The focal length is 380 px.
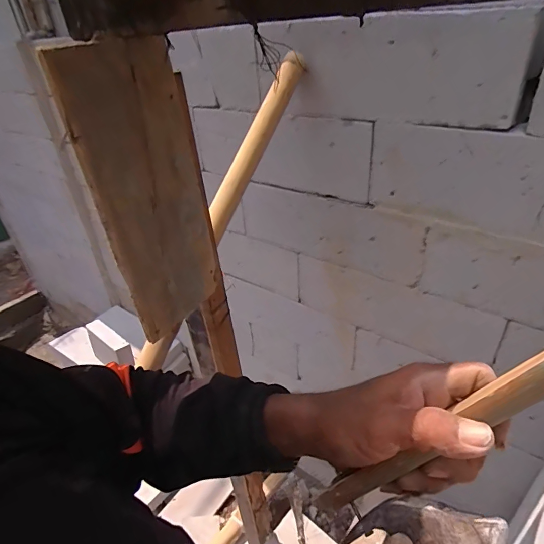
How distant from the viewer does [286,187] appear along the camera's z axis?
3.658 ft

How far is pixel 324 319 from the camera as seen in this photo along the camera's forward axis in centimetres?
127.7

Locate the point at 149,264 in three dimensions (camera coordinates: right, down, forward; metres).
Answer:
(-0.193, -0.011, 0.606)

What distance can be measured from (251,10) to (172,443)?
39.7 cm

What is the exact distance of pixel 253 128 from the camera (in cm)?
86.6

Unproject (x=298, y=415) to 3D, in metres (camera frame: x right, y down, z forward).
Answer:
(0.019, 0.105, 0.277)

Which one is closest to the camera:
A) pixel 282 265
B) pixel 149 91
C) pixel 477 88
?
pixel 149 91

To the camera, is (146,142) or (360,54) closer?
(146,142)

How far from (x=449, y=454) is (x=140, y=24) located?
525 mm

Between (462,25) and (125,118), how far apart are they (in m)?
0.60

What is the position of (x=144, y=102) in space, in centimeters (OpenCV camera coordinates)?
(-16.8, -22.2, 51.7)

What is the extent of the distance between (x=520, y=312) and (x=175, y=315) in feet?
2.53

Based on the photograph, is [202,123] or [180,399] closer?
[180,399]

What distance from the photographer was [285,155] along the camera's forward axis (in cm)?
106.4

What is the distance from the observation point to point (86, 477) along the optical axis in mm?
220

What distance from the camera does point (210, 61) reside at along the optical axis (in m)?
1.04

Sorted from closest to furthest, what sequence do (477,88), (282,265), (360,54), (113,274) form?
(477,88) → (360,54) → (282,265) → (113,274)

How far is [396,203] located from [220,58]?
23.27 inches

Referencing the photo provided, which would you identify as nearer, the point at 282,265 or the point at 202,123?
the point at 202,123

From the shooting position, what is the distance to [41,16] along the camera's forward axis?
1525 mm

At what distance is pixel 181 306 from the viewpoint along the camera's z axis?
0.67 m

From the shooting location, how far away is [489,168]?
778 mm

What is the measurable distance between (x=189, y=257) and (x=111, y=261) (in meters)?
1.75
